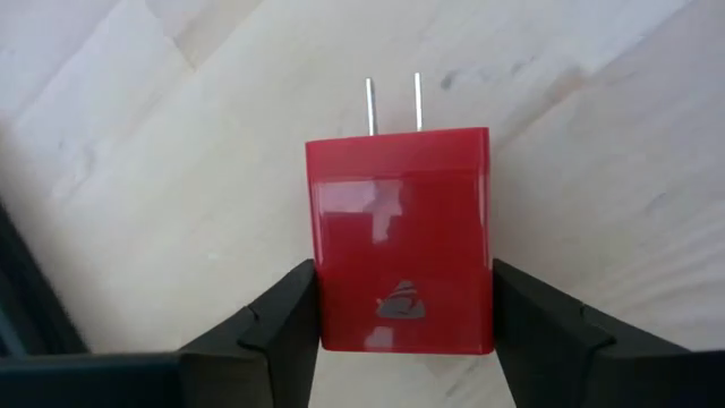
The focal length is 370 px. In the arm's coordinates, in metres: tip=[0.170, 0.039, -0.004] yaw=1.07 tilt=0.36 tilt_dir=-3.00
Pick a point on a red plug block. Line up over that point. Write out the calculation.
Red plug block: pixel (399, 255)
Spot straight below the gripper: (399, 272)
Gap right in the image: about 0.003 m
Gap up in the image: about 0.010 m
Image right, in the arm's axes = (cos(yaw), sin(yaw)) = (cos(1.07), sin(1.07)) = (0.480, 0.877)
Image up, in the arm's axes = (-sin(yaw), cos(yaw)) = (-0.877, 0.480)
Move = gap right * image right + gap up * image up = 0.003 * (0.480, 0.877) + 0.010 * (-0.877, 0.480) = (-0.007, 0.007) m
Goal = tip + move = (0.170, 0.039) + (-0.007, 0.007) = (0.163, 0.046) m
Length of the move = sqrt((-0.007)^2 + 0.007^2) = 0.010 m
Lined up to begin with (within 0.02 m)? 0.010 < 0.02, so yes
